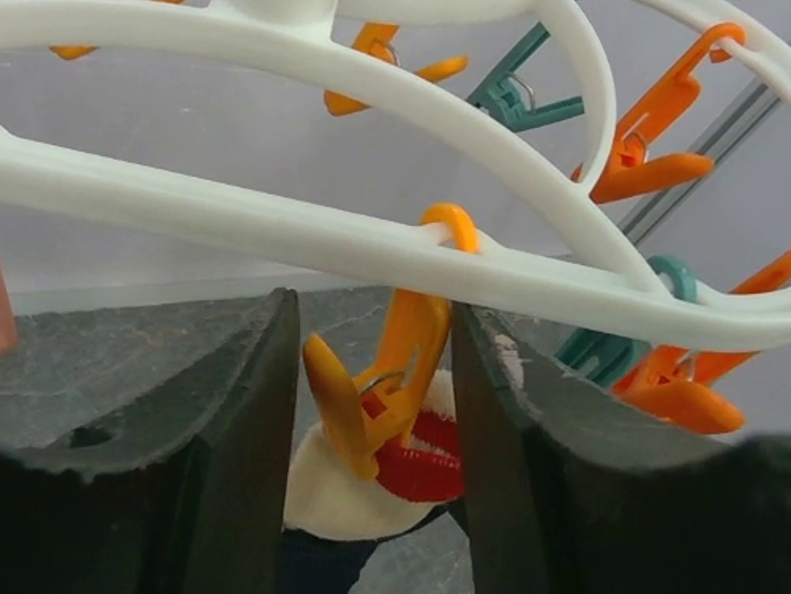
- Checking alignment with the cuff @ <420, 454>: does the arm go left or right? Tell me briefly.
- right
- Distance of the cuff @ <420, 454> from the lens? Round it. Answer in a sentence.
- The cuff @ <420, 454> sits about 16cm away.
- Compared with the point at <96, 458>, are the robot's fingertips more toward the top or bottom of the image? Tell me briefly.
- The robot's fingertips are nearer the top of the image than the point at <96, 458>.
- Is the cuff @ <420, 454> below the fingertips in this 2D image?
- Yes.
